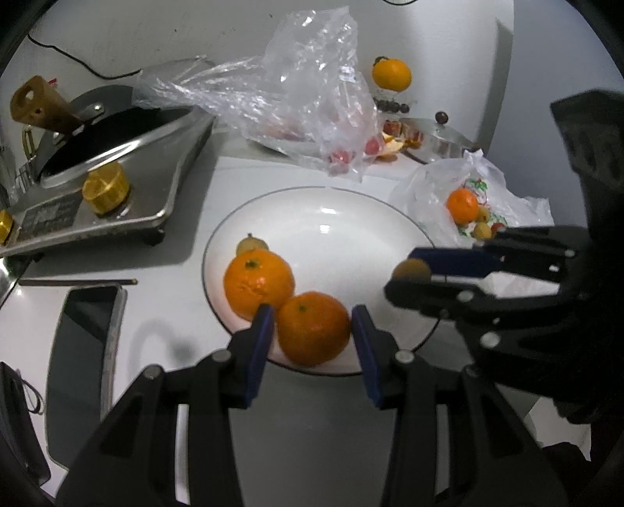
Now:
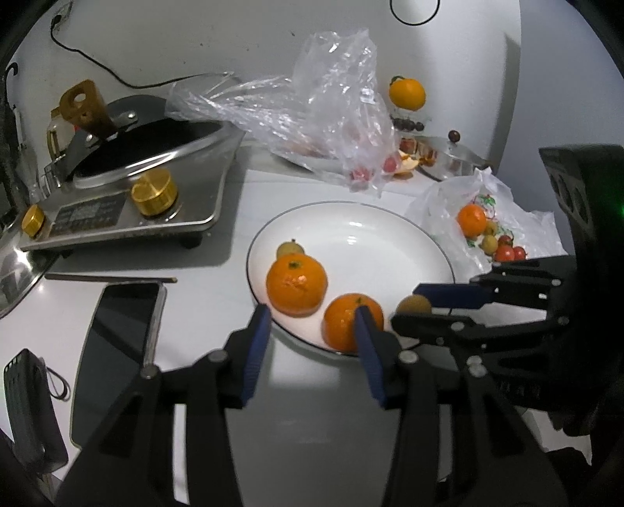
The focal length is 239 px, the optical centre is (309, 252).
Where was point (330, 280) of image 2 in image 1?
[297, 281]
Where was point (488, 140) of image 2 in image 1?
[477, 124]
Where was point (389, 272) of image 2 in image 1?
[369, 266]
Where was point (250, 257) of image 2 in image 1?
[207, 256]
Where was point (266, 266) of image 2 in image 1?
[224, 265]
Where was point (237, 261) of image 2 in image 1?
[197, 259]
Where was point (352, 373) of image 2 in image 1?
[324, 387]
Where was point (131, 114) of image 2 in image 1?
[97, 106]
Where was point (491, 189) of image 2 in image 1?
[482, 173]
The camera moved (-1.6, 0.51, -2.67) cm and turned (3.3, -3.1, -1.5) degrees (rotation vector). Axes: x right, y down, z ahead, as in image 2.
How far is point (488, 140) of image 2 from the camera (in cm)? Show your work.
Match in image 1: (477, 124)
Lens distortion: too large to triangulate
Depth by eye ≈ 70.1 cm
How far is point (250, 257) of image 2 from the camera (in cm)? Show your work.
Match in image 1: (207, 256)
Lens distortion: too large to triangulate
Depth by eye ≈ 18.7 cm
